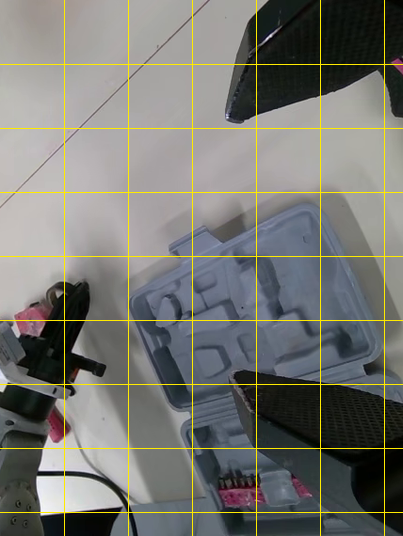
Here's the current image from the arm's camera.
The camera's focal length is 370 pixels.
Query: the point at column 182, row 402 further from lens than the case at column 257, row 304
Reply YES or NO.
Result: YES.
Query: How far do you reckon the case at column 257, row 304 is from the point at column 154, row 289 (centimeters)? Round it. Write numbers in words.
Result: Ten centimetres.
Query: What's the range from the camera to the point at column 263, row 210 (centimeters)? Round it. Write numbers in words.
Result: Thirty centimetres.
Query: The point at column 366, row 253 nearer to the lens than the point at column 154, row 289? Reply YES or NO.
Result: YES.
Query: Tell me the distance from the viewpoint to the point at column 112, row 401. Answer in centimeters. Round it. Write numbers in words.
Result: Forty-two centimetres.
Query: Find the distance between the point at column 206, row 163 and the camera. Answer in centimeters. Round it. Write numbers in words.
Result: Thirty-two centimetres.
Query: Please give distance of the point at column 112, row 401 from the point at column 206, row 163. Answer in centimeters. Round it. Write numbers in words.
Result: Twenty-eight centimetres.
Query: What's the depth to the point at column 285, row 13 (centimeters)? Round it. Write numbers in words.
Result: Seven centimetres.
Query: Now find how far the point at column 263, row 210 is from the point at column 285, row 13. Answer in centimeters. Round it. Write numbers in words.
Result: Twenty-three centimetres.
